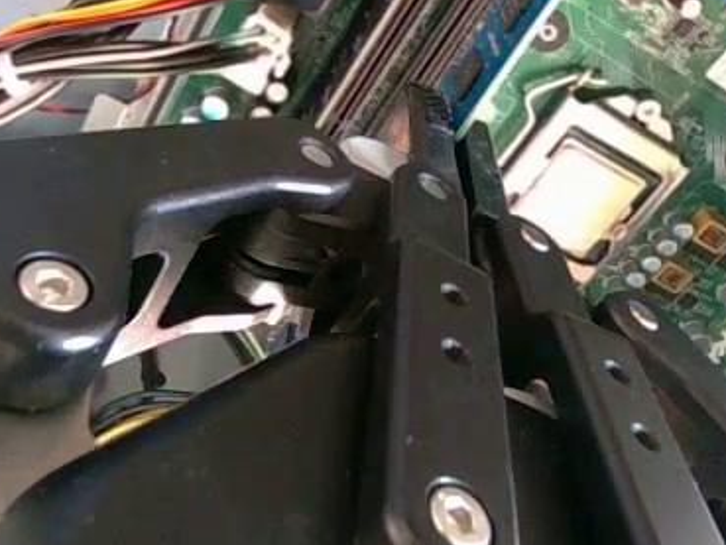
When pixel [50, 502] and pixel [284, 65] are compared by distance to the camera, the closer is pixel [50, 502].
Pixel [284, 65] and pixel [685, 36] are 0.112 meters apart.
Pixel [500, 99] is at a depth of 0.224 meters.
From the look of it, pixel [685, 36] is 0.210 meters from the camera.
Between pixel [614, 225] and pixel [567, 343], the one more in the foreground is pixel [567, 343].
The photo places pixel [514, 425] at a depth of 0.092 meters.
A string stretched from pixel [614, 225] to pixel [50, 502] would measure 0.210 meters.
